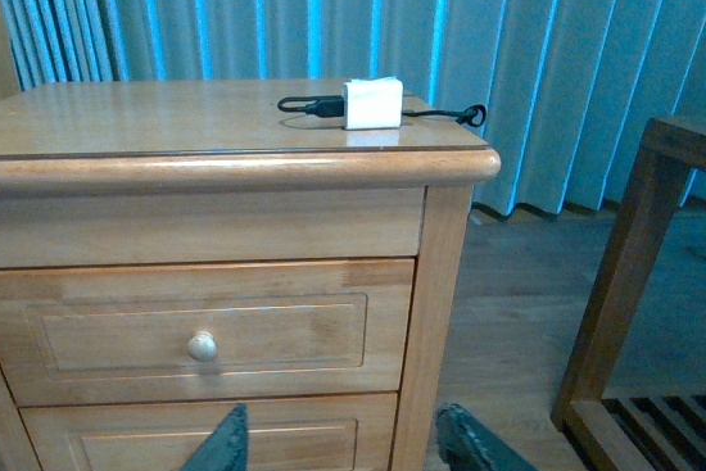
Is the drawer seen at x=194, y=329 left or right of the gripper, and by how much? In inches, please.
left 3.9 inches
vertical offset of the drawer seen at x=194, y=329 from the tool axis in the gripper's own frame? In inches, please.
down 7.1 inches
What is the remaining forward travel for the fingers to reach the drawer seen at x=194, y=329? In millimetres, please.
around 306 millimetres
